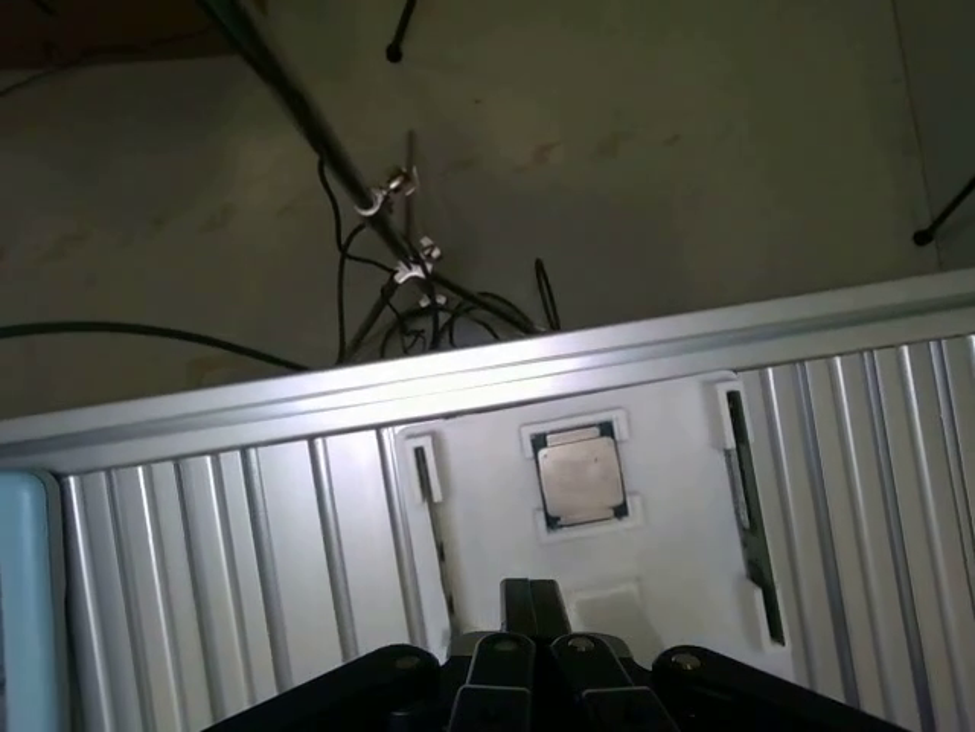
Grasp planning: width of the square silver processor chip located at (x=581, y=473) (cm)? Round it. roughly 4 centimetres
